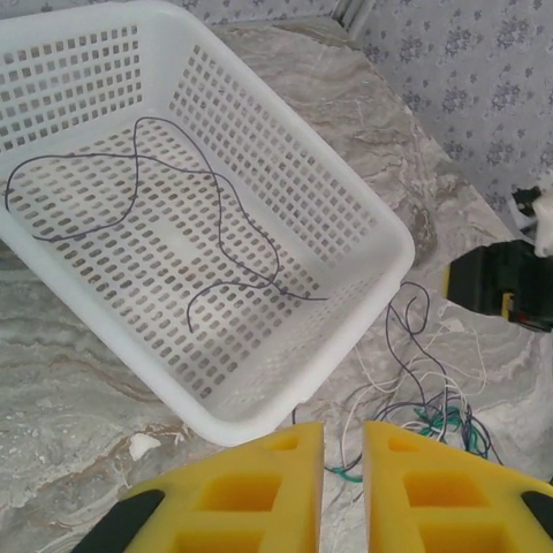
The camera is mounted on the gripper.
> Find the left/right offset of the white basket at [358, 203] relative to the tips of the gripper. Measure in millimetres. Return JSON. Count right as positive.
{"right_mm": 16}
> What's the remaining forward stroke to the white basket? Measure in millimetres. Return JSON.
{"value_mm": 351}
